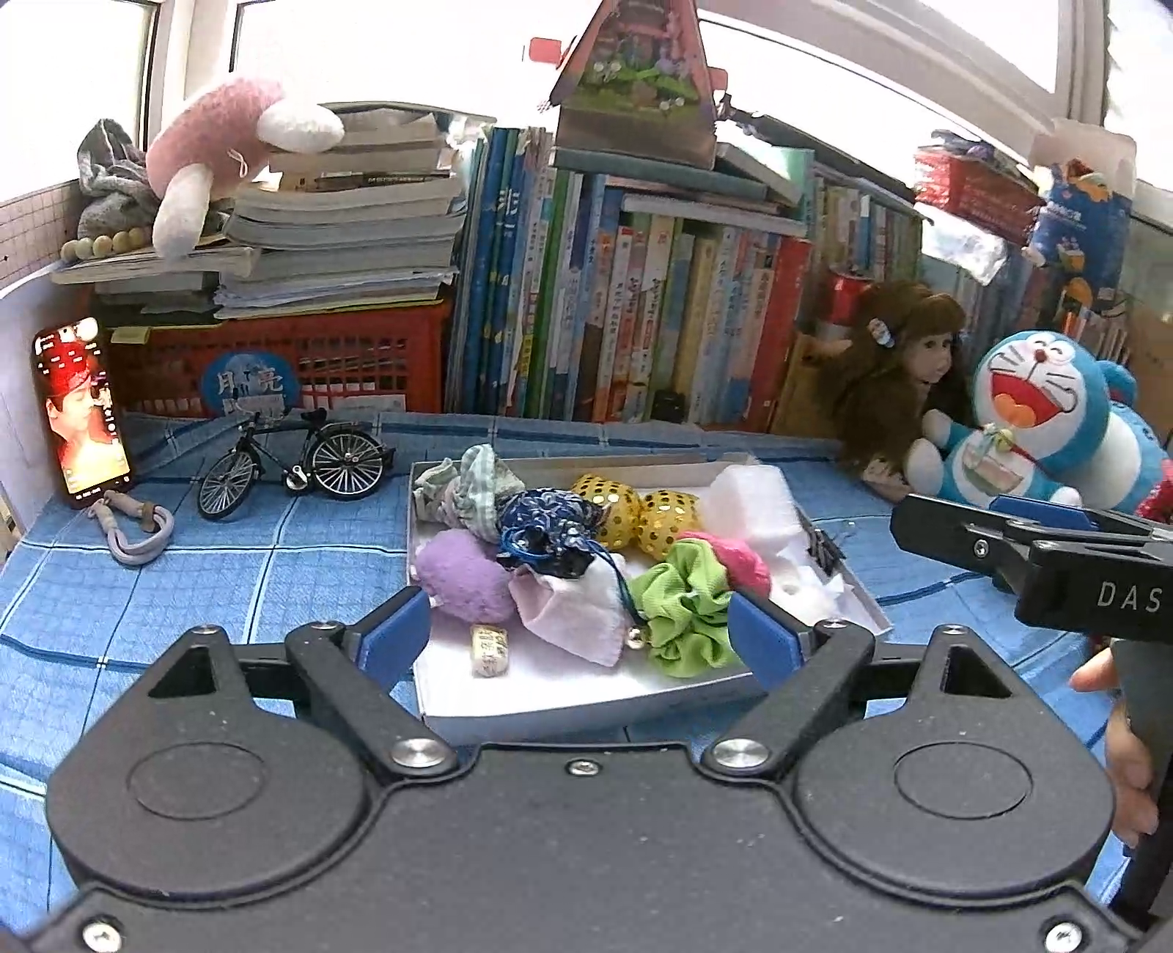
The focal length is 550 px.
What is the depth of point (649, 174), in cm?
46.7
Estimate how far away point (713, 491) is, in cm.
37.5
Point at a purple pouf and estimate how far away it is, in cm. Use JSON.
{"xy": [466, 576], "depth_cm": 32.0}
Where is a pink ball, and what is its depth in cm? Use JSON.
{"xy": [737, 561], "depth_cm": 30.7}
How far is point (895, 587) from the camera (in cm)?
40.8
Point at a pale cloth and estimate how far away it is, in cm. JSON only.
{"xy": [569, 609], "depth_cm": 30.4}
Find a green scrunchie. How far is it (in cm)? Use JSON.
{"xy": [686, 605], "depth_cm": 30.4}
